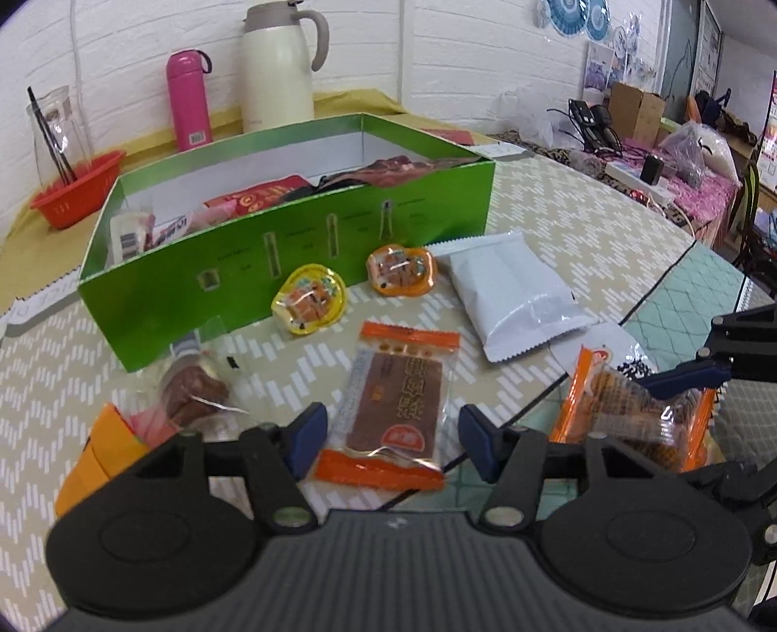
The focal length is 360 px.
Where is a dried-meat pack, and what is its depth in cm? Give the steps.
Position in the image: (392, 413)
Edge pixels: (341, 401), (446, 414)
Span in the image = sqrt((446 - 341)**2 + (414 - 401)**2) = 106 px
Real span ~ 5.1 cm
Depth = focal length * real span / span in the image = 360 * 5.1 / 106 = 17.3 cm
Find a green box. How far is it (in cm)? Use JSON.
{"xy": [144, 301], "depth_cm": 15.8}
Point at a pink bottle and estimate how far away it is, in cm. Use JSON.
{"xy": [187, 73], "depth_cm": 39.8}
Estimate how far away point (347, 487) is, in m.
0.141
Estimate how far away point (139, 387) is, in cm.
16.9
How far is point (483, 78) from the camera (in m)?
0.818
